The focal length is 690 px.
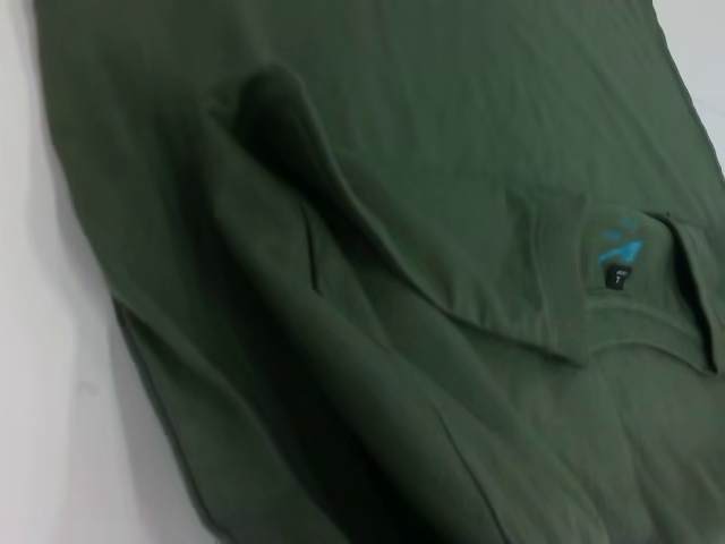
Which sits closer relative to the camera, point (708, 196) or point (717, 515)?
point (717, 515)

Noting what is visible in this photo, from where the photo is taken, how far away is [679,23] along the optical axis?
1.967 feet

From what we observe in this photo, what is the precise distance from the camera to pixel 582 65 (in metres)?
0.434

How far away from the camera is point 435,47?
33.4 centimetres

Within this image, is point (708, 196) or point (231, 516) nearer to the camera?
point (231, 516)

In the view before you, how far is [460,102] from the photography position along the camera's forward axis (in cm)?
33.2

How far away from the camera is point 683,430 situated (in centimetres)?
35.8

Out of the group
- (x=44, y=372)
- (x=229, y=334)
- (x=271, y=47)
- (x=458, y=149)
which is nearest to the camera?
(x=44, y=372)

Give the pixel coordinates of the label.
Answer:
(617, 255)

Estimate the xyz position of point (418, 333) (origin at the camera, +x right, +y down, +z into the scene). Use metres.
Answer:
(0.024, 0.021, 0.257)

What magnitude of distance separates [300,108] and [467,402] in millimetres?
123

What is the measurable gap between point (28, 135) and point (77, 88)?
2.1cm

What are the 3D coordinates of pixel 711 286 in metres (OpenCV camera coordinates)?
(0.214, 0.006, 0.419)

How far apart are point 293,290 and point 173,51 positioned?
8.7 centimetres

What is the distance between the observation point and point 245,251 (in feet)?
0.698

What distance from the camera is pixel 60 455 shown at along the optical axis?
0.167 metres

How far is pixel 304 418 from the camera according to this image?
0.692 feet

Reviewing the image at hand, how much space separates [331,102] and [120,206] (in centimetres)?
10.5
